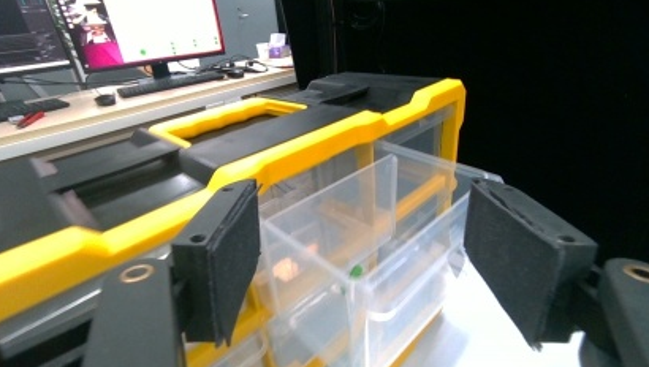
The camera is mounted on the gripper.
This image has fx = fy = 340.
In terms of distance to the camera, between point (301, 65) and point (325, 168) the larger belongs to point (301, 65).
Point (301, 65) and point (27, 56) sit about 1009 millimeters from each other.
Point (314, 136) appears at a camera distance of 219 millimeters.
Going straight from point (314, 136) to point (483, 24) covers 1045 millimeters.
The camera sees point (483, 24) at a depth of 1026 millimeters.
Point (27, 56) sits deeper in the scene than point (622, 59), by 428 millimeters.
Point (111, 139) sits 1136 millimeters from the camera.
